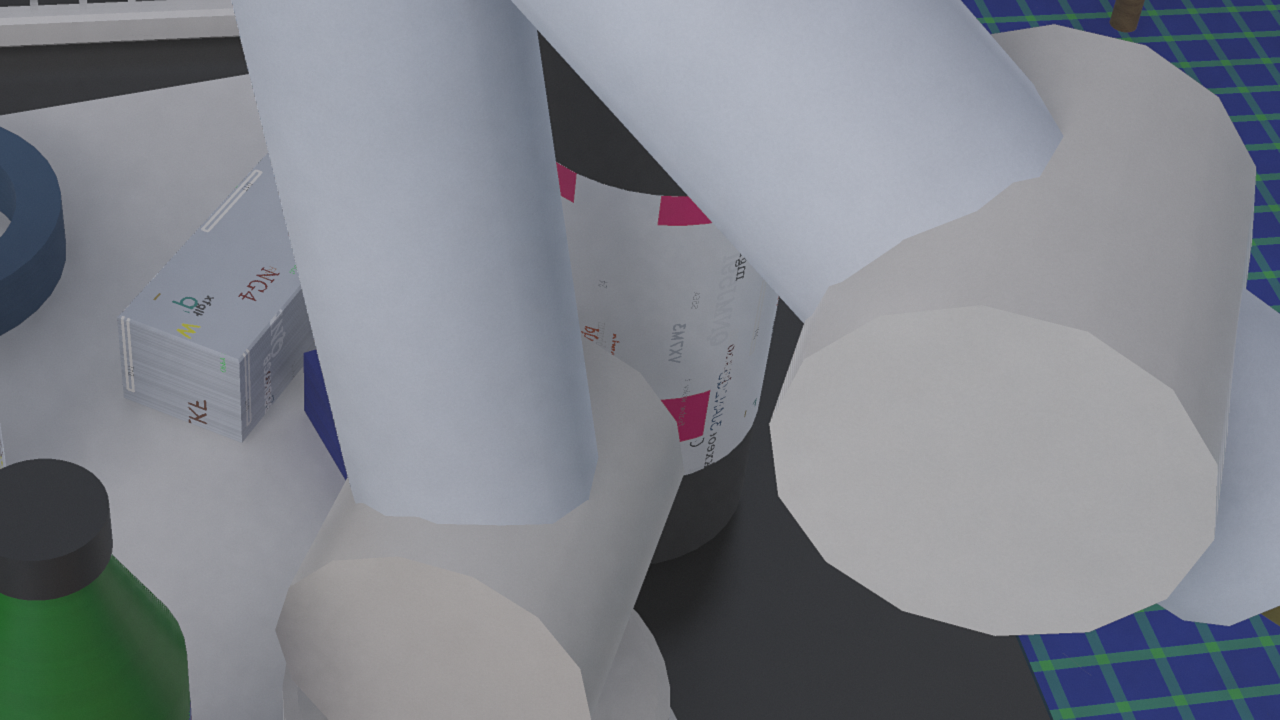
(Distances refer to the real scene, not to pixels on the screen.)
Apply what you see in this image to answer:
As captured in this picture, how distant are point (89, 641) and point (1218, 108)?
0.879ft

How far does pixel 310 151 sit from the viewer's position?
488 mm

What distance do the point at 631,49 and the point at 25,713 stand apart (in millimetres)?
207

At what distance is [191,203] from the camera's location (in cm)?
83.5

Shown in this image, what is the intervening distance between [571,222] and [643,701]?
138mm

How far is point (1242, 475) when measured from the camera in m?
0.441

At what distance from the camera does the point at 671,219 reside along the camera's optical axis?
2.055 feet

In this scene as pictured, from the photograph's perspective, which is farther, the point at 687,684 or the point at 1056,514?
the point at 687,684

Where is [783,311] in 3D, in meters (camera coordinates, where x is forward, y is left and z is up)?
(0.827, -0.053, 0.018)

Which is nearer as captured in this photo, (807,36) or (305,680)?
(807,36)

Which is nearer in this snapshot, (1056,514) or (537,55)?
(1056,514)

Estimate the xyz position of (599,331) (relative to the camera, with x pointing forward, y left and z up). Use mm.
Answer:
(658, 12, 8)

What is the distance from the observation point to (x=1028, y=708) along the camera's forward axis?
70.4 cm

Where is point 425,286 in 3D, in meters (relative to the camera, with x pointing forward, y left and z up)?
(0.507, 0.048, 0.017)

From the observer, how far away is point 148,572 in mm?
706

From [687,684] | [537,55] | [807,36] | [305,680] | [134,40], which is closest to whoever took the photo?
[807,36]

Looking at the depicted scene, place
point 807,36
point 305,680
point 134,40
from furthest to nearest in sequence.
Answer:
1. point 134,40
2. point 305,680
3. point 807,36

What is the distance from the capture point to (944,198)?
0.418 metres

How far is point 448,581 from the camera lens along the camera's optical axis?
1.795 ft

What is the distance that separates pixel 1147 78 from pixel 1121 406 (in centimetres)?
8.3

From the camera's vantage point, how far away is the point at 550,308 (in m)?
0.532

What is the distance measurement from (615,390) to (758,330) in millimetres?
90

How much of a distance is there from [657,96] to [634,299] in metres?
0.226
